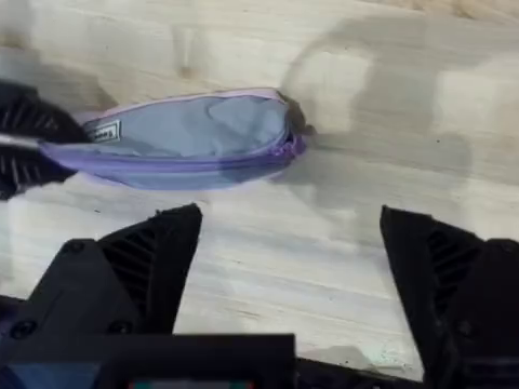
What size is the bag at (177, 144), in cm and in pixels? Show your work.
Physical size: about 19.3 cm
Opposite edges: (52, 158), (292, 132)
Apparent size = sqrt((292 - 52)^2 + (158 - 132)^2) = 241 px
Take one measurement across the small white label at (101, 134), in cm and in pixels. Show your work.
Physical size: about 2.8 cm
Opposite edges: (90, 138), (120, 129)
Apparent size = sqrt((120 - 90)^2 + (138 - 129)^2) = 31 px
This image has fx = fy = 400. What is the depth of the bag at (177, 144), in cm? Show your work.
Depth = focal length * physical size / apparent size = 400 * 19.3 / 241 = 32.0 cm
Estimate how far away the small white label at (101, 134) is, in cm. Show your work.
Depth = focal length * physical size / apparent size = 400 * 2.8 / 31 = 36.1 cm
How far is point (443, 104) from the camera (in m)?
0.36
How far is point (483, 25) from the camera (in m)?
0.34
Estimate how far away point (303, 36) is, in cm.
35.7
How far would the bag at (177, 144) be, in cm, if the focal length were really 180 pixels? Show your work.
Depth = focal length * physical size / apparent size = 180 * 19.3 / 241 = 14.4 cm
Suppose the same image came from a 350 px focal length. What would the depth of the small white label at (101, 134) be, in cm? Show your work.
Depth = focal length * physical size / apparent size = 350 * 2.8 / 31 = 31.6 cm
